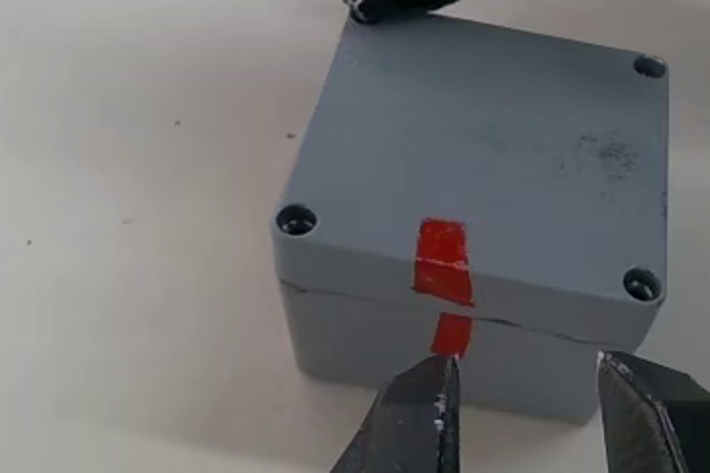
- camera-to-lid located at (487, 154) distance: 158 mm
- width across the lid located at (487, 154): 75 mm
